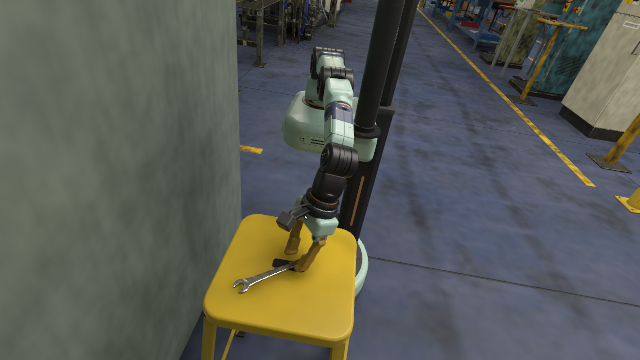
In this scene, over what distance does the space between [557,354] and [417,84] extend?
3.25 metres

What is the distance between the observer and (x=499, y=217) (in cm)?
193.3

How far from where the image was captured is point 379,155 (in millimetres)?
932

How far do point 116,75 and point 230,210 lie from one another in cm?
86.9

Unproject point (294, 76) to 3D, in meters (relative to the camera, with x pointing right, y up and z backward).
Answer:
(-0.288, 1.169, -3.572)

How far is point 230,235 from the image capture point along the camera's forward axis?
56.20 inches

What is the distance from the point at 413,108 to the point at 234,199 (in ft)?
7.91

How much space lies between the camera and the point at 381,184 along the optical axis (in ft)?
6.76

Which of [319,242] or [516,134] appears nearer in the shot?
[319,242]

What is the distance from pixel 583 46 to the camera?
3744 mm

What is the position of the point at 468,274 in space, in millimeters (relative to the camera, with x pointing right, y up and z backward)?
(722, -459, -1537)

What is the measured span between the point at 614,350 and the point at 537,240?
24.23 inches

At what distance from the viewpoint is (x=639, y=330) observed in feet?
4.59

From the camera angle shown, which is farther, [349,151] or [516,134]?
[516,134]

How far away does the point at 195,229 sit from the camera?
1.02m

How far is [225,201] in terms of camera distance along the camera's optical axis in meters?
1.27

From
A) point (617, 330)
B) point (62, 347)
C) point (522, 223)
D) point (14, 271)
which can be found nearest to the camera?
point (14, 271)

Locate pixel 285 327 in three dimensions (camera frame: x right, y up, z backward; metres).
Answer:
(-0.059, -0.252, -0.540)

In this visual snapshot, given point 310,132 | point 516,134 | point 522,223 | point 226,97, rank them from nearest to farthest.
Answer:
point 310,132
point 226,97
point 522,223
point 516,134

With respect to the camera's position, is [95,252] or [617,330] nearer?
[95,252]

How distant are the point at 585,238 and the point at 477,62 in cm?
427.0

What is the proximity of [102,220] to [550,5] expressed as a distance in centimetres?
558.8

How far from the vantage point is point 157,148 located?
2.356 ft
